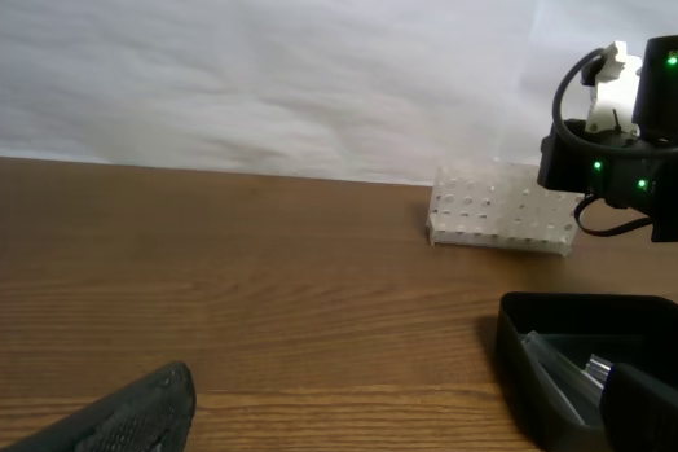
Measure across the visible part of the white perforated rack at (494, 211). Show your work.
Actual span ≈ 10.1 cm
Edges: (501, 248), (508, 164)
Span in pixels = √((508 - 501)² + (248 - 164)²) = 84 px
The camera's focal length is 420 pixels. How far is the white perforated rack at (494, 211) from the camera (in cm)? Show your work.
Distance from the camera = focal length · actual span / span in pixels = 420 · 10.1 / 84 = 50.5 cm
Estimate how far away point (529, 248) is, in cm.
51.8
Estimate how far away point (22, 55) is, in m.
0.507
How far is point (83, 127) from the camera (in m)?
0.557
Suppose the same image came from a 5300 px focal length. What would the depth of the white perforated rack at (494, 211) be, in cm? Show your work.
Distance from the camera = focal length · actual span / span in pixels = 5300 · 10.1 / 84 = 637.3 cm
